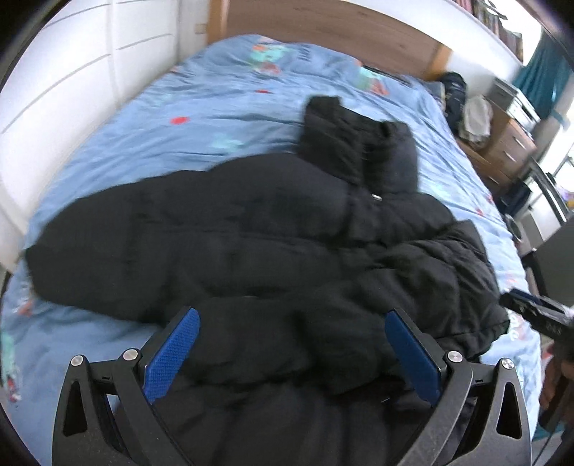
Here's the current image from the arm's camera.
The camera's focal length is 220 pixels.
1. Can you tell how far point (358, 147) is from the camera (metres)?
0.352
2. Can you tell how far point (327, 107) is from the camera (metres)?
0.392
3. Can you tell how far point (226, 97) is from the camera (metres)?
0.544
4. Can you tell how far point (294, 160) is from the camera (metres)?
0.341
